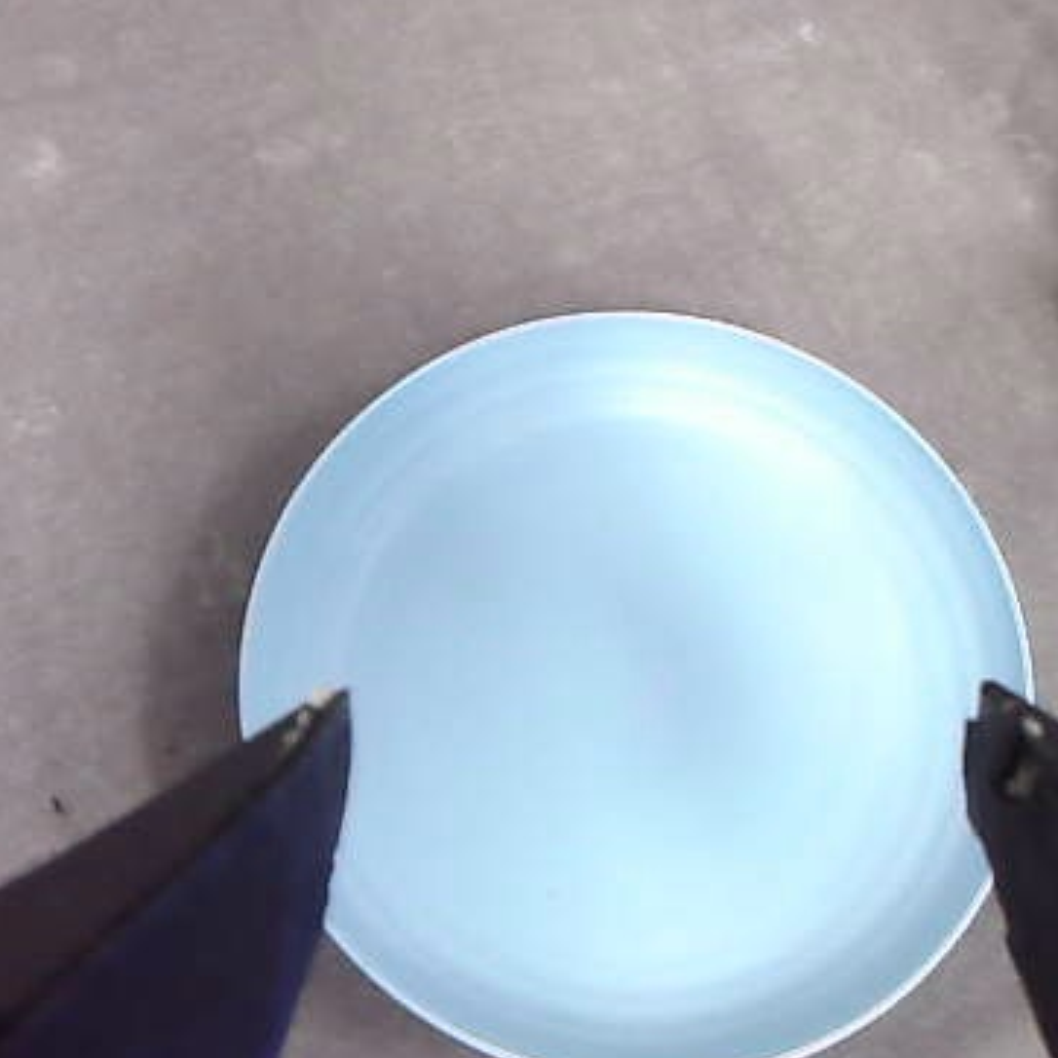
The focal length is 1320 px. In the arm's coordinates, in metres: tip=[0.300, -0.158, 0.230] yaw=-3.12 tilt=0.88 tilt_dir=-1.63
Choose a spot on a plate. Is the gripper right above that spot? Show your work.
Plate: pixel (661, 615)
Spot straight below the gripper: (576, 1010)
Error right in the picture ≈ 0.020 m
Error up in the picture ≈ 0.102 m
Picture right, in the arm's axes = (cos(yaw), sin(yaw)) = (cos(-3.12), sin(-3.12)) = (-1.000, -0.022)
Picture up, in the arm's axes = (-sin(yaw), cos(yaw)) = (0.022, -1.000)
Move = error right × picture right + error up × picture up = 0.020 × (-1.000, -0.022) + 0.102 × (0.022, -1.000) = (-0.018, -0.102) m
Goal = tip + move = (0.300, -0.158) + (-0.018, -0.102) = (0.282, -0.260) m
Length of the move = √((-0.018)² + (-0.102)²) = 0.104 m
Lined up (within 0.02 m)? 0.104 ≥ 0.02, so no
